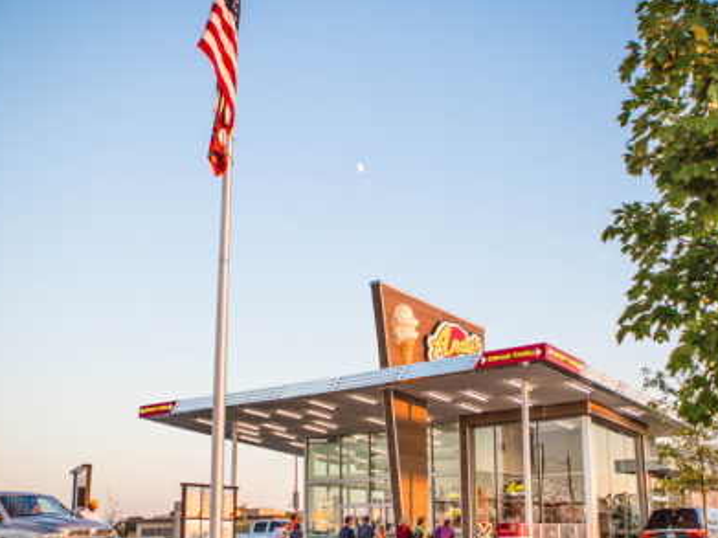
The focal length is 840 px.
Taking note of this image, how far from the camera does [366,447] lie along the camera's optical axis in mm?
35645

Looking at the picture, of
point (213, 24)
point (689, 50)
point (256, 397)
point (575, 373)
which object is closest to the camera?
point (689, 50)

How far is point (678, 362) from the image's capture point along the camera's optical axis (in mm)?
5490

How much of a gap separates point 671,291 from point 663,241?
60 cm

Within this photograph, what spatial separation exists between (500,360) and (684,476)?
26.3 ft

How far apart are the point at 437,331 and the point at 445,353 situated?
93cm

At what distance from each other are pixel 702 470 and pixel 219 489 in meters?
17.0

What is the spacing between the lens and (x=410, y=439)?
29.4 meters

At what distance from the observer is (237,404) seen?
31.0m

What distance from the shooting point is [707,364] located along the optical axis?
587 centimetres

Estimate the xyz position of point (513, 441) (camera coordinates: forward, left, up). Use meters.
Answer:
(32.10, -5.94, -6.64)

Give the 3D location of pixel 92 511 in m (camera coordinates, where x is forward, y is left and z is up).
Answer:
(23.91, 7.49, -6.84)

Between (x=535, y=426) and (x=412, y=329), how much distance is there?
592 cm

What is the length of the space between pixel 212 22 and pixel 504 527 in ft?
47.8

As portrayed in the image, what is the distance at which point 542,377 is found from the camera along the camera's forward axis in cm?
2613

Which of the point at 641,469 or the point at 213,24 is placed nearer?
the point at 213,24

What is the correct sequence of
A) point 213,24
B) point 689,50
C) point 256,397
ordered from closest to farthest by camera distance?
1. point 689,50
2. point 213,24
3. point 256,397

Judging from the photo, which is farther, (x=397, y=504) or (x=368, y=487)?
(x=368, y=487)

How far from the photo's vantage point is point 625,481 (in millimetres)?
32052

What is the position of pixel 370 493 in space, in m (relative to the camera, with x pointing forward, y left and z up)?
(34.12, -0.46, -9.12)

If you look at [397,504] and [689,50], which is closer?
[689,50]

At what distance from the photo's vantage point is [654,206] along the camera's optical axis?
22.0 feet

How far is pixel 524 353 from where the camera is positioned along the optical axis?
23.3 metres
